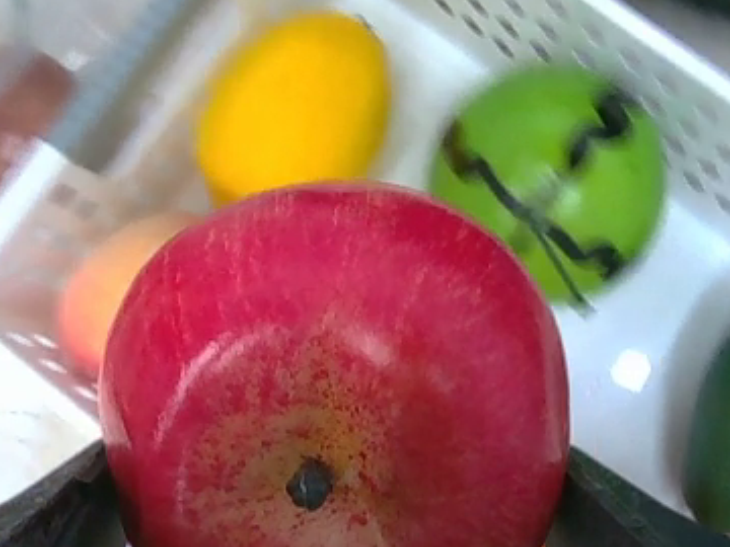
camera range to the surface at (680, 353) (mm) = 314
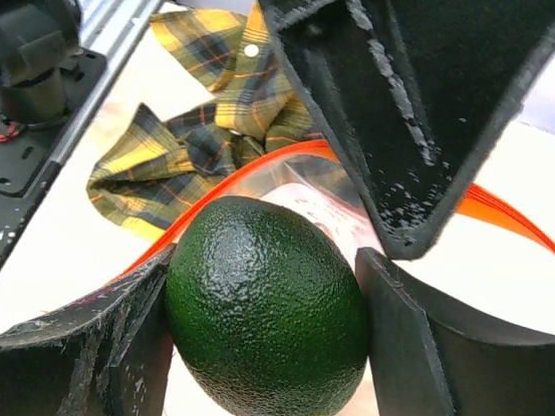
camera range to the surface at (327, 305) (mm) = 108
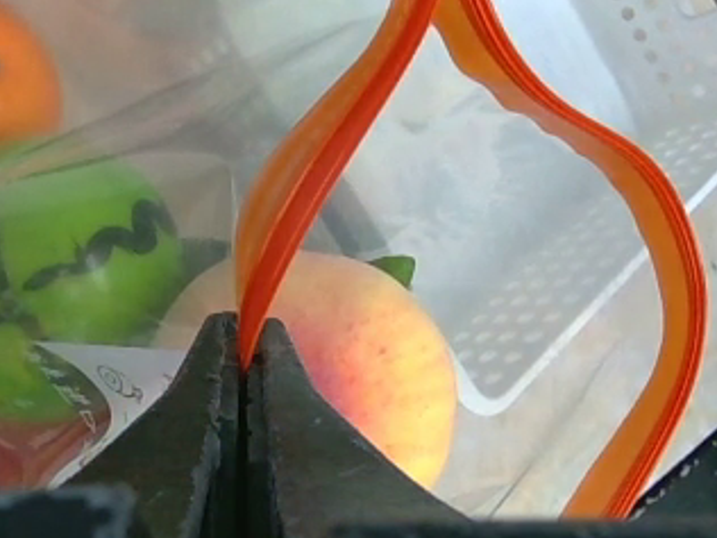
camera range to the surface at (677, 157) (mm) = 518
